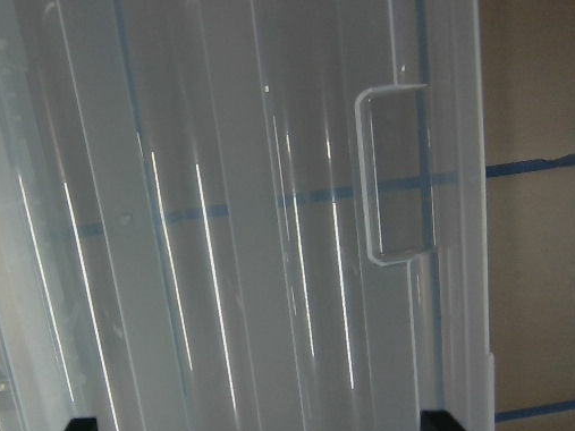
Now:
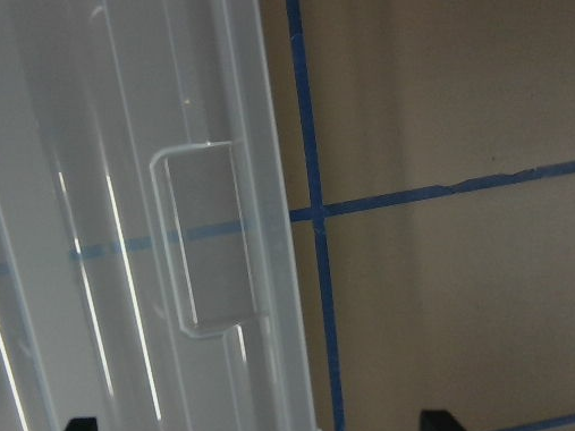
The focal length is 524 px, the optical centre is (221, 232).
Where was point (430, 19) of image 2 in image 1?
[543, 0]
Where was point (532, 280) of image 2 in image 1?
out of view
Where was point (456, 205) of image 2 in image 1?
[556, 179]
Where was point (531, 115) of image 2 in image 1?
out of view
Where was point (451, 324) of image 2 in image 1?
[544, 294]
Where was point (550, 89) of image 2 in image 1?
out of view
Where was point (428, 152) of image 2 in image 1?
[533, 127]
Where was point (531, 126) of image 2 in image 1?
out of view
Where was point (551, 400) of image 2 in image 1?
out of view
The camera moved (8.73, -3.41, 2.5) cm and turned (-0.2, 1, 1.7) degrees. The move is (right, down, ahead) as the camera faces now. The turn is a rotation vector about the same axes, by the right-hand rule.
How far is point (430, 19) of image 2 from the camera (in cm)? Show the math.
Match in image 1: (543, 0)
Lens distortion: small
Without the rotation = (543, 0) rotated by (0.2, -1, -1.7) degrees = (524, -9)
Shift in x = 524 − 430 = 94 px
Pixels from centre = 524 − 221 = 303 px
Depth = (focal length × move right − pixels from centre × move ahead) / shift = (524 × 8.73 − 303 × 2.5) / 94 = (4574.52 − 757.5) / 94 = 3817.02 / 94 = 40.6 cm
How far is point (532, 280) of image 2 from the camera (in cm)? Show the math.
Match in image 1: out of view, so can't triangulate
Depth ≈ 45.7 cm
